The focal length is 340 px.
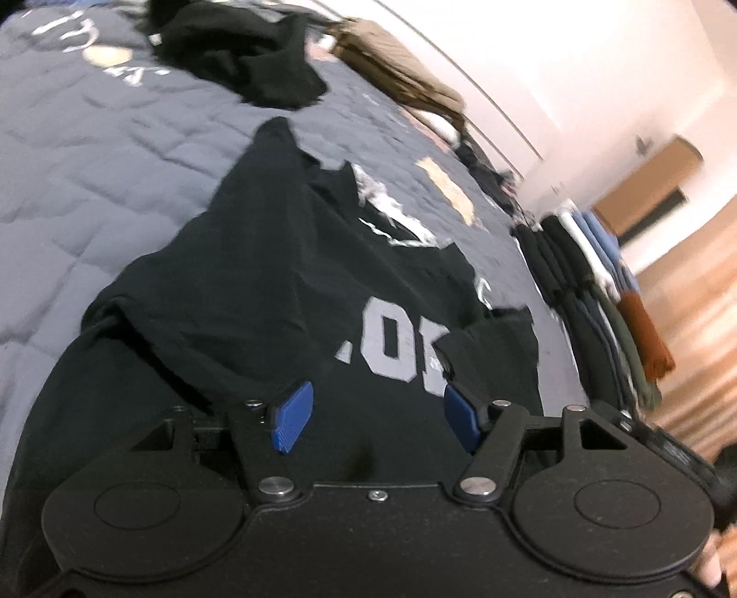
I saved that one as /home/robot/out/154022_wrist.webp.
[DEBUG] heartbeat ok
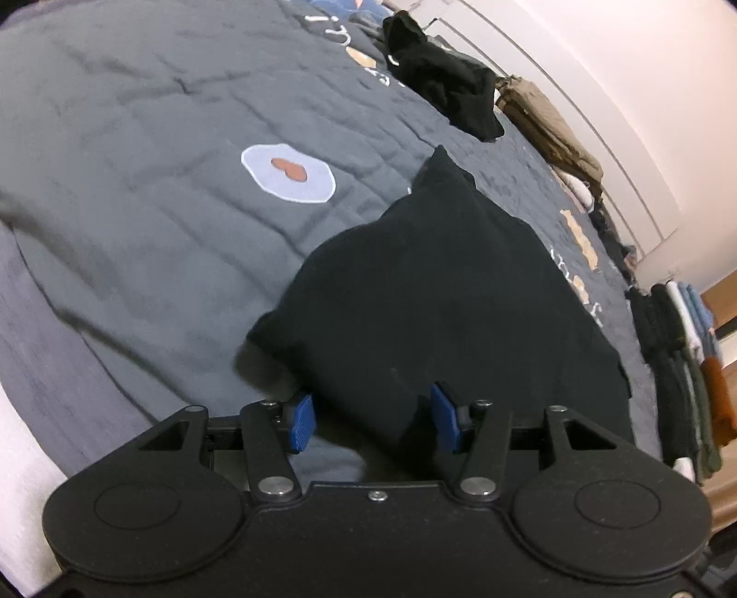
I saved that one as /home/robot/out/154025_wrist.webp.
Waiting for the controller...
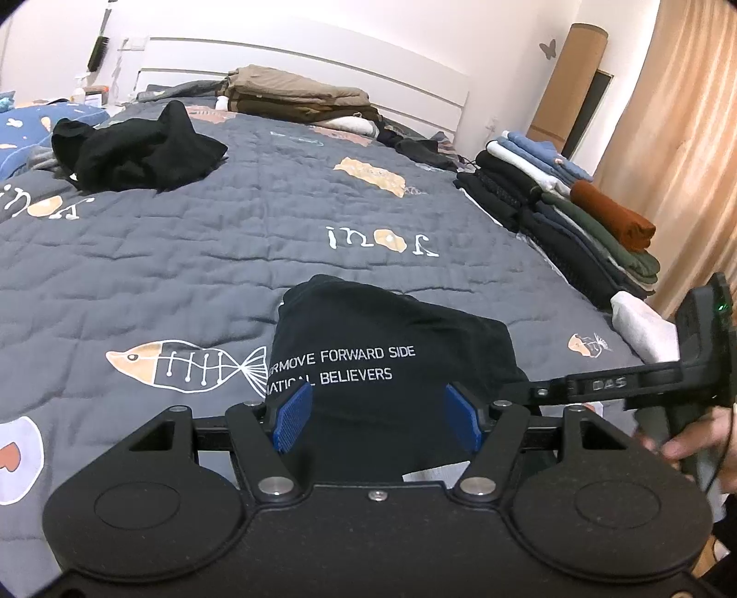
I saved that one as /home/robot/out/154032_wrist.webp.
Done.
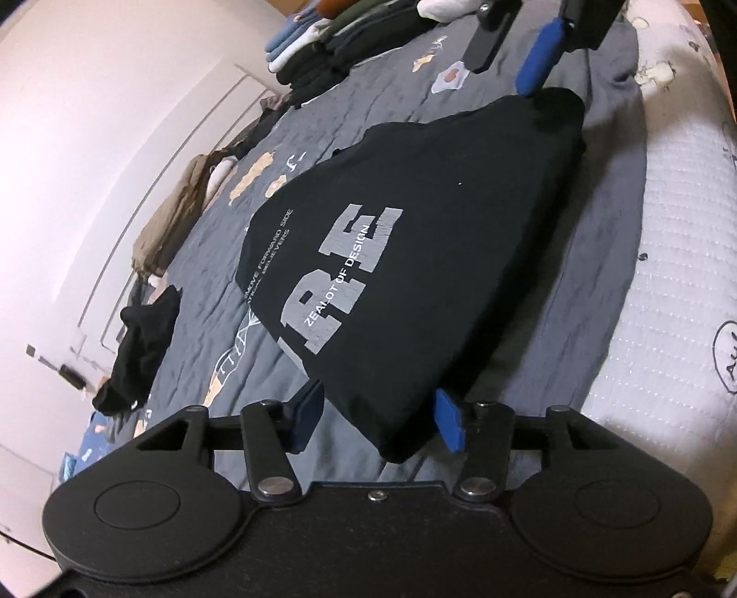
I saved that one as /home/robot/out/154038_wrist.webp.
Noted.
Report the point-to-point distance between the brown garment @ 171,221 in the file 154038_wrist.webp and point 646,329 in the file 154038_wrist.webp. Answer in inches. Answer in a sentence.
Going straight from the brown garment @ 171,221 in the file 154038_wrist.webp to point 646,329 in the file 154038_wrist.webp covers 62.6in.
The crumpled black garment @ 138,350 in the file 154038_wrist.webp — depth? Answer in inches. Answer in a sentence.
The camera sees the crumpled black garment @ 138,350 in the file 154038_wrist.webp at a depth of 23.3in.
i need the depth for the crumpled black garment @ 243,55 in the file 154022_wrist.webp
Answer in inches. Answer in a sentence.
Seen from the camera, the crumpled black garment @ 243,55 in the file 154022_wrist.webp lies at a depth of 13.4in.
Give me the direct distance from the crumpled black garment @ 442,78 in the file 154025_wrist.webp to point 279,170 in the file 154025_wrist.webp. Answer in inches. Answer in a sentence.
The straight-line distance between the crumpled black garment @ 442,78 in the file 154025_wrist.webp and point 279,170 in the file 154025_wrist.webp is 18.8in.
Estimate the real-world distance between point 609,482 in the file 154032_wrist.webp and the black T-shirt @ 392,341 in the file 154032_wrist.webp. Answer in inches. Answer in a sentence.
A straight line from point 609,482 in the file 154032_wrist.webp to the black T-shirt @ 392,341 in the file 154032_wrist.webp would be 8.0in long.
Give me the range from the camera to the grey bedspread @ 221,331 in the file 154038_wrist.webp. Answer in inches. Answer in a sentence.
The grey bedspread @ 221,331 in the file 154038_wrist.webp sits 16.6in from the camera.
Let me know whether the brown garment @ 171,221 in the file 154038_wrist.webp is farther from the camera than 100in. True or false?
false
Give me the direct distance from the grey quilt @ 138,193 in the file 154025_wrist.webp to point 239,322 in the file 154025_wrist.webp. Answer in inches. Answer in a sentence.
The direct distance between the grey quilt @ 138,193 in the file 154025_wrist.webp and point 239,322 in the file 154025_wrist.webp works out to 3.5in.
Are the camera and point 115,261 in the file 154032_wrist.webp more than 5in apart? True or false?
true
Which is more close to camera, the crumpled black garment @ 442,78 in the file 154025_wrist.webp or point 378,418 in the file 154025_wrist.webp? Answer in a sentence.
Comparing how far the crumpled black garment @ 442,78 in the file 154025_wrist.webp and point 378,418 in the file 154025_wrist.webp are from the camera, the nearer is point 378,418 in the file 154025_wrist.webp.
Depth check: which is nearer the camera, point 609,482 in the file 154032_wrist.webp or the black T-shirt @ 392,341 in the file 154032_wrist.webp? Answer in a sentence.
Depth-wise, of point 609,482 in the file 154032_wrist.webp and the black T-shirt @ 392,341 in the file 154032_wrist.webp, the nearer is point 609,482 in the file 154032_wrist.webp.
